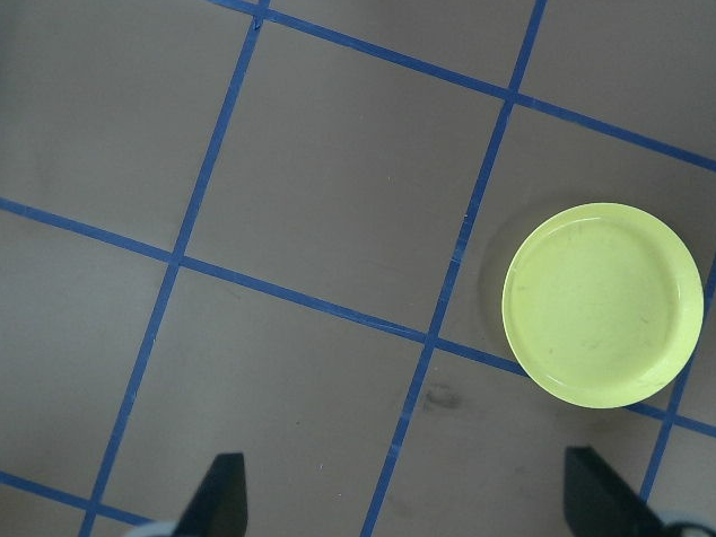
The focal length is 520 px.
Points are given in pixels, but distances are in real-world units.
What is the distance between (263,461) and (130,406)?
5.14 inches

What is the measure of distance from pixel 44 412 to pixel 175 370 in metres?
0.123

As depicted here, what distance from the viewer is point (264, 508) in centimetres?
47.8

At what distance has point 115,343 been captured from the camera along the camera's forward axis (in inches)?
18.65

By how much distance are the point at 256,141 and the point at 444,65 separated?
0.606ft

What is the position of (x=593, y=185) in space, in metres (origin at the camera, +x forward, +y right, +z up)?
(0.481, 0.218, 0.077)

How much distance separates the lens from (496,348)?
0.481 m

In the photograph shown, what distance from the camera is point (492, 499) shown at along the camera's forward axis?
0.482 m

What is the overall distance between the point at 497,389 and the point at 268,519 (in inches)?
9.49

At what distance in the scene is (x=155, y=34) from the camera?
47.2 centimetres

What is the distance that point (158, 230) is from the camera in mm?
474

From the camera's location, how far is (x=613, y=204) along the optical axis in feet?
1.530

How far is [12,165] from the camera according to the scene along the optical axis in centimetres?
47.0

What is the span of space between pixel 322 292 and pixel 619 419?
300mm

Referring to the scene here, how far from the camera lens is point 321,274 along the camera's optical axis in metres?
0.477

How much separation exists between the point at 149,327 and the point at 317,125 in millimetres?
238

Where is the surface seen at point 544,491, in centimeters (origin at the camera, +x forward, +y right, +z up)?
(48.3, 17.3, -20.7)

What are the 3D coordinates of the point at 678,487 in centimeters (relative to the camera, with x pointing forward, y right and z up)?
(48.5, 30.1, -20.6)
